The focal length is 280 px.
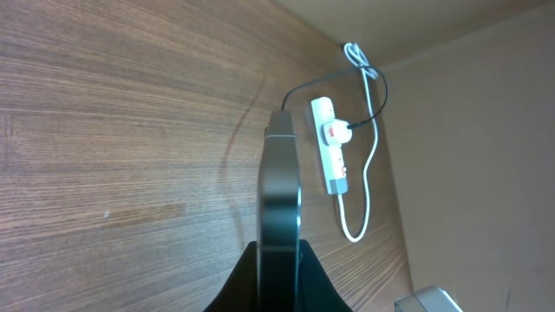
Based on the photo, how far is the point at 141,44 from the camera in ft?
1.071

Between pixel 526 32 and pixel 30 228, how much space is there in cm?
101.4

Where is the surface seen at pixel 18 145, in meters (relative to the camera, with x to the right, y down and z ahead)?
(-0.213, -0.009, 0.228)

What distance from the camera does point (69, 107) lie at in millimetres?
260

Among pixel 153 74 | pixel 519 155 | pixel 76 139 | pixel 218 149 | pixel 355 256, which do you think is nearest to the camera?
pixel 76 139

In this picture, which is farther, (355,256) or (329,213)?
(355,256)

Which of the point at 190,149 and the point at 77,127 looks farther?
the point at 190,149

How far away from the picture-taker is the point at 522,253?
2.316 feet

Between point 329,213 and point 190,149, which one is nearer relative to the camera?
point 190,149

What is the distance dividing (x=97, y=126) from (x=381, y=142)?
30.78 inches

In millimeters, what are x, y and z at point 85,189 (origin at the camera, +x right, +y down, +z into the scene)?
(-179, 30, 258)

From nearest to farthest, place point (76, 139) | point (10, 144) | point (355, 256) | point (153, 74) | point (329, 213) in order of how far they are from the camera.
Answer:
point (10, 144) → point (76, 139) → point (153, 74) → point (329, 213) → point (355, 256)

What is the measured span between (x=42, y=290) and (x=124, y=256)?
0.207ft

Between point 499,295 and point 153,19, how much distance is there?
0.993m

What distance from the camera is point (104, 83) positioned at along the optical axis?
0.288 meters

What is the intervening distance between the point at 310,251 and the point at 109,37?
1.079 ft

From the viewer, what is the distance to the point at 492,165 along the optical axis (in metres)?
0.738

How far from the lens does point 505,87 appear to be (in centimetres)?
72.1

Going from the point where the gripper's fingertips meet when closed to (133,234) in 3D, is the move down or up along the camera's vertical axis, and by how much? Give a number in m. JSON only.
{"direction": "down", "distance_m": 0.045}

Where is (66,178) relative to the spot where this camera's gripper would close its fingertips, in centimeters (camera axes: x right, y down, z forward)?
(-18.8, -1.4, 15.3)

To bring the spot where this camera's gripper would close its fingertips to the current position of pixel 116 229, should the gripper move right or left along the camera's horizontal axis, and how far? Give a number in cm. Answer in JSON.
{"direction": "left", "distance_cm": 15.6}

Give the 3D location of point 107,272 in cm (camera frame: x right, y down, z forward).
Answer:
(-15.9, 10.8, 25.8)

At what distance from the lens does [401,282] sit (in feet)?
2.629

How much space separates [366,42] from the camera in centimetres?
77.6

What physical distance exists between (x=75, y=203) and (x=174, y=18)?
0.848 ft

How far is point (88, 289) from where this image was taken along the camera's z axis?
0.246m

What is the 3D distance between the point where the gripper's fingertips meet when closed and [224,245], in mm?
288
